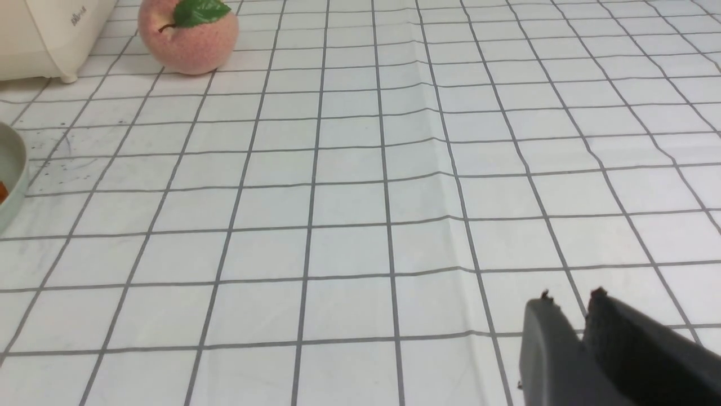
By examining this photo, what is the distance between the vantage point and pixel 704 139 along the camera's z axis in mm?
363

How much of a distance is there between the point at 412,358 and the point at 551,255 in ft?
0.342

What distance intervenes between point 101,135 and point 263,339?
0.236 metres

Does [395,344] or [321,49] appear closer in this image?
[395,344]

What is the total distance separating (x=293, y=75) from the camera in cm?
44.6

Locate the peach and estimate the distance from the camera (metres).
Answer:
[189,36], 0.409 metres

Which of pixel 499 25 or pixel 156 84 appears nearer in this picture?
pixel 156 84

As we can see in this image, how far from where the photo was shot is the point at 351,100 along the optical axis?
416 millimetres

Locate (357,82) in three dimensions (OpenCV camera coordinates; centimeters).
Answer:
(-1.1, -11.0, 43.5)

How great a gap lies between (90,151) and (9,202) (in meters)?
0.075

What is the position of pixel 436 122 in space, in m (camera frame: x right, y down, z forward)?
(0.049, -0.069, 0.389)

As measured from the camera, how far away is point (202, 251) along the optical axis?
11.88 inches

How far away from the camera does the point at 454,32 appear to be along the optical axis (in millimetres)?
497

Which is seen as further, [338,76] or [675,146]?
[338,76]

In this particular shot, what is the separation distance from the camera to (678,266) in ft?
0.930

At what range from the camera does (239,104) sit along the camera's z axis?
0.416 metres

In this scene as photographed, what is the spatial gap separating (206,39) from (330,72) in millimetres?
105

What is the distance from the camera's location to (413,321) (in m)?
0.263
